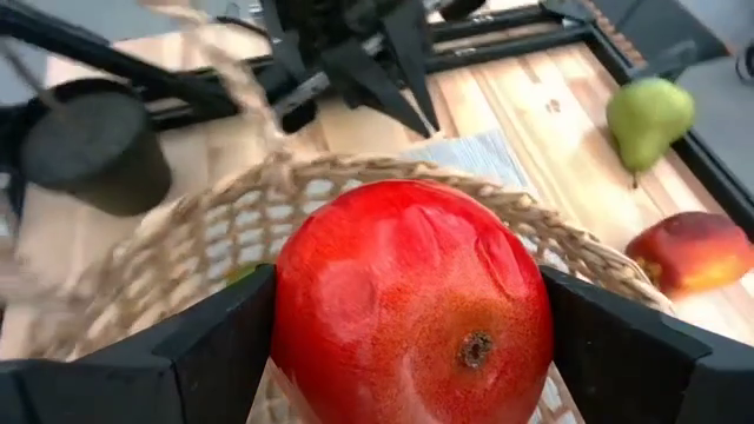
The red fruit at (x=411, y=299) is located 2.9 cm from the end effector's fingertips.
